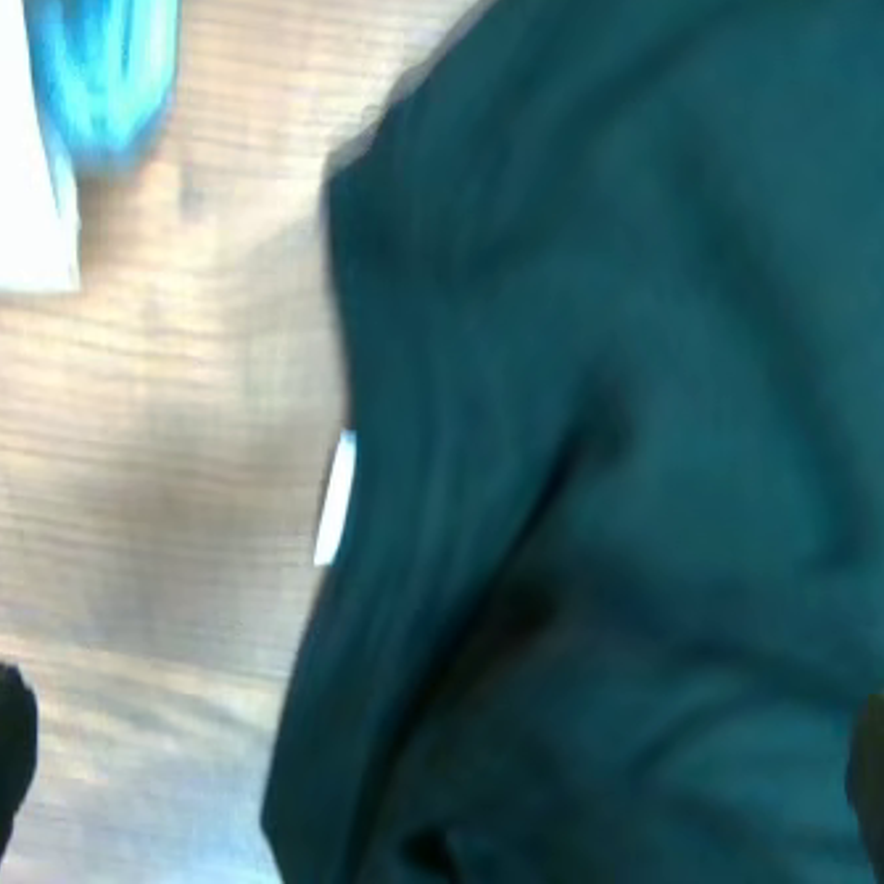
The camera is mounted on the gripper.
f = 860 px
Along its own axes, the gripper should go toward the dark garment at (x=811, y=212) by ninety-three millimetres right and twenty-two millimetres up.
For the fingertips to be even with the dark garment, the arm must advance one hundred forty-nine millimetres.
